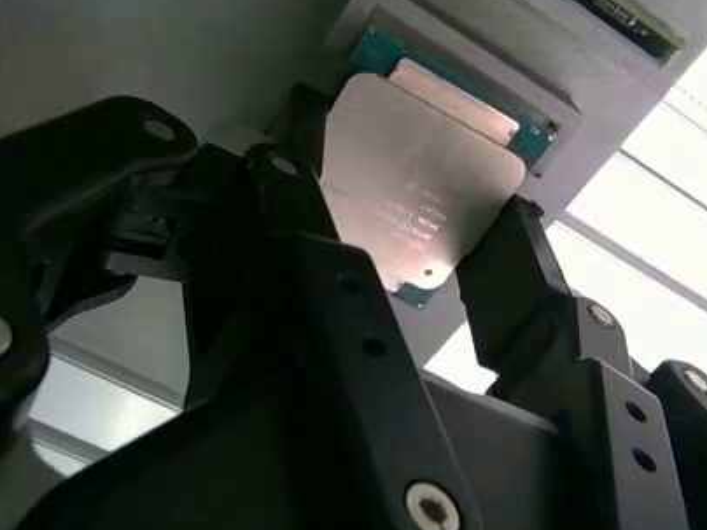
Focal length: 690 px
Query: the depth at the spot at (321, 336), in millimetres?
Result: 77 millimetres
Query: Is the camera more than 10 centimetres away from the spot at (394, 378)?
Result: no
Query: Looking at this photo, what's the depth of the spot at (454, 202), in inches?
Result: 5.7 inches
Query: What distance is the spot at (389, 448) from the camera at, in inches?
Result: 2.6 inches
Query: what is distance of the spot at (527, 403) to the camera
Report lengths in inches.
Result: 4.3 inches
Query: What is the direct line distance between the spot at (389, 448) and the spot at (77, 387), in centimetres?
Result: 17.9 centimetres
